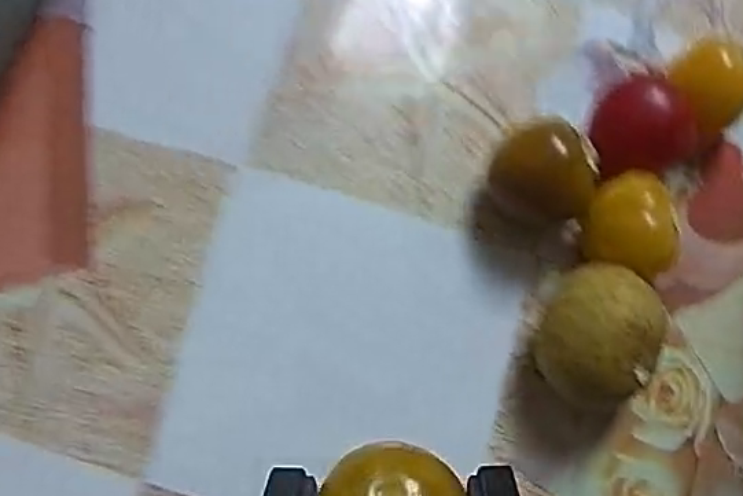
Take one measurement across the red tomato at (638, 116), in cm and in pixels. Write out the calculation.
Physical size ≈ 2.0 cm
Edge pixels: (629, 79), (653, 172)
Size in the image = √((653 - 629)² + (172 - 79)²) = 96 px
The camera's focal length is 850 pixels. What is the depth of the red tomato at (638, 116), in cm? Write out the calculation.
Depth = focal length × physical size / size in the image = 850 × 2.0 / 96 = 17.7 cm
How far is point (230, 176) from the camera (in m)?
0.17
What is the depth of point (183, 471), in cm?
15.6
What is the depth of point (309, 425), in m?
0.16
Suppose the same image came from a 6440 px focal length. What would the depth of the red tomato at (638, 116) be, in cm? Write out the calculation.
Depth = focal length × physical size / size in the image = 6440 × 2.0 / 96 = 134.2 cm
